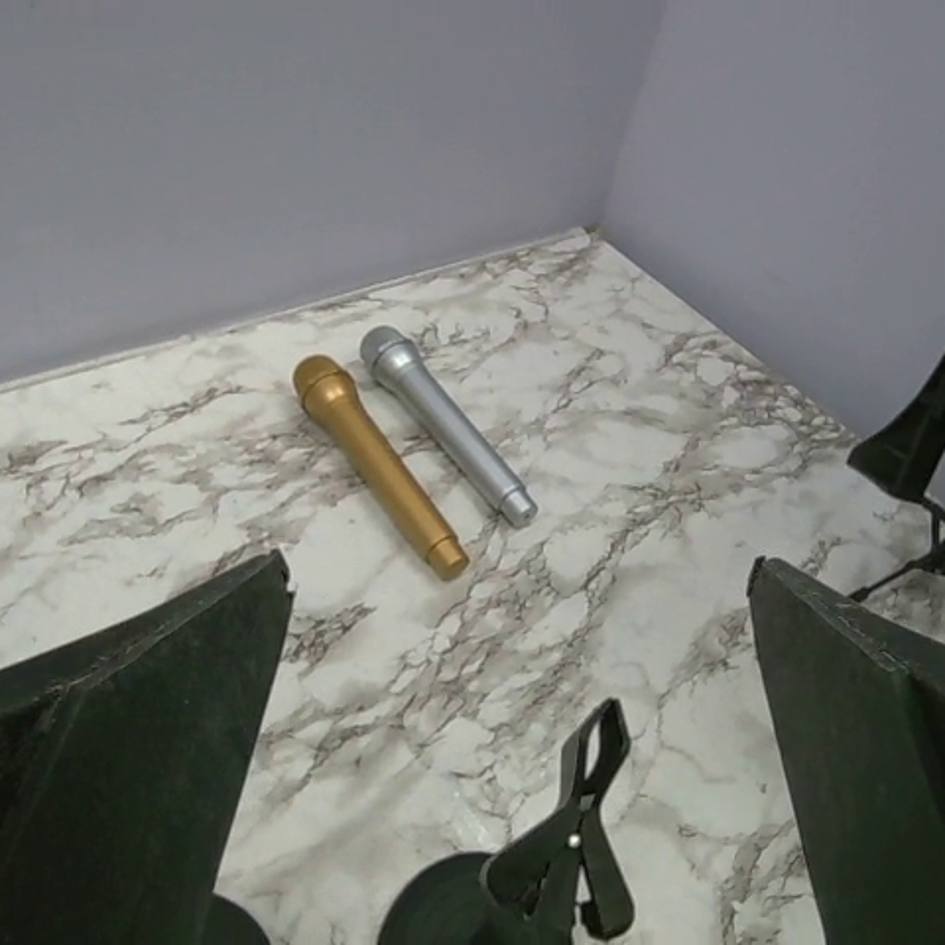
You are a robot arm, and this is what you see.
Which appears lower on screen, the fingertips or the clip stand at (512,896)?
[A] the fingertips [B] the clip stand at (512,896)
[B]

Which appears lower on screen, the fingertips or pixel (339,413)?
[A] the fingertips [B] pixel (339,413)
[A]

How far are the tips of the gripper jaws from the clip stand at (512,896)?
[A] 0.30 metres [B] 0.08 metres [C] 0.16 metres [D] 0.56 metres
[C]

